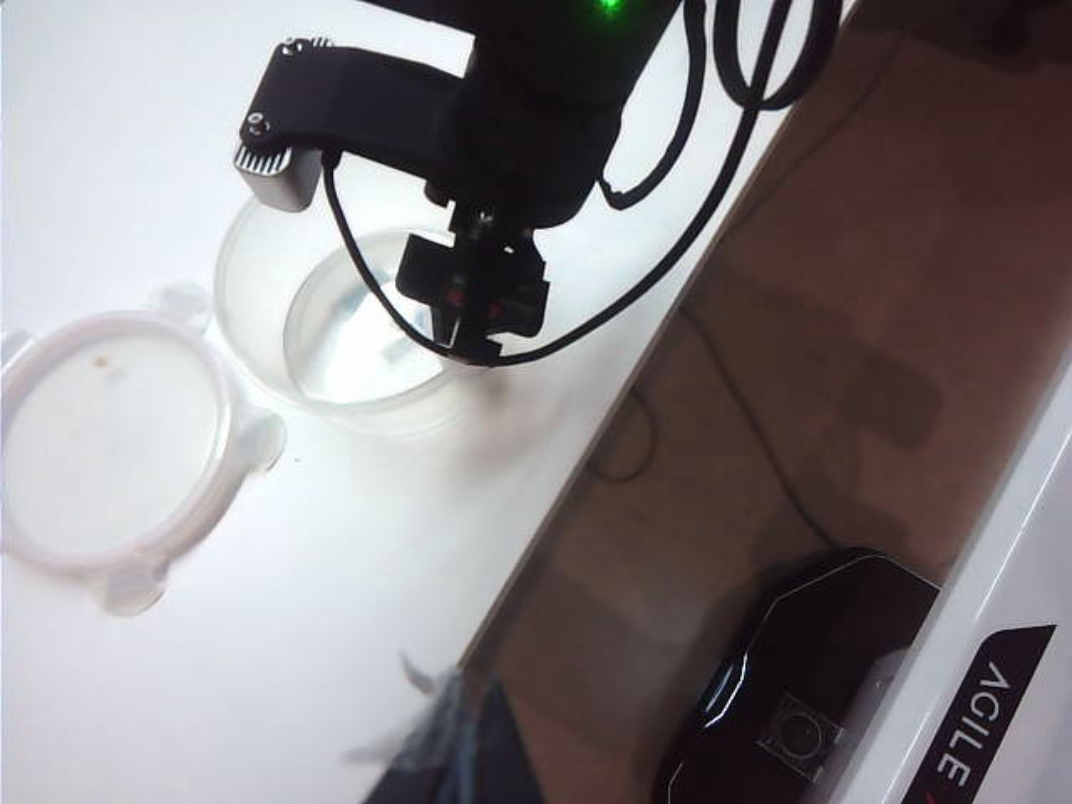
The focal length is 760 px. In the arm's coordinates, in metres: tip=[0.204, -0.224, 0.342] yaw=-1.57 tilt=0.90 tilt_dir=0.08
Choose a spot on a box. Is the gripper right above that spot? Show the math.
Box: at (342, 345)
Spot straight below the gripper: (607, 715)
Gap right in the image ≈ -0.149 m
Gap up in the image ≈ 0.204 m
Image right, in the arm's axes = (cos(yaw), sin(yaw)) = (cos(-1.57), sin(-1.57)) = (0.001, -1.000)
Image up, in the arm's axes = (-sin(yaw), cos(yaw)) = (1.000, 0.001)
Move = gap right * image right + gap up * image up = -0.149 * (0.001, -1.000) + 0.204 * (1.000, 0.001) = (0.204, 0.149) m
Goal = tip + move = (0.204, -0.224) + (0.204, 0.149) = (0.408, -0.075) m
Distance to move = sqrt(0.204^2 + 0.149^2) = 0.253 m
Lined up (within 0.02 m)? 0.253 >= 0.02, so no
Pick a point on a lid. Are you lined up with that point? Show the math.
Lid: at (111, 444)
Spot straight below the gripper: (607, 715)
Gap right in the image ≈ -0.281 m
Gap up in the image ≈ 0.141 m
Image right, in the arm's axes = (cos(yaw), sin(yaw)) = (cos(-1.57), sin(-1.57)) = (0.001, -1.000)
Image up, in the arm's axes = (-sin(yaw), cos(yaw)) = (1.000, 0.001)
Move = gap right * image right + gap up * image up = -0.281 * (0.001, -1.000) + 0.141 * (1.000, 0.001) = (0.141, 0.281) m
Goal = tip + move = (0.204, -0.224) + (0.141, 0.281) = (0.345, 0.057) m
Distance to move = sqrt(0.141^2 + 0.281^2) = 0.314 m
Lined up (within 0.02 m)? 0.314 >= 0.02, so no
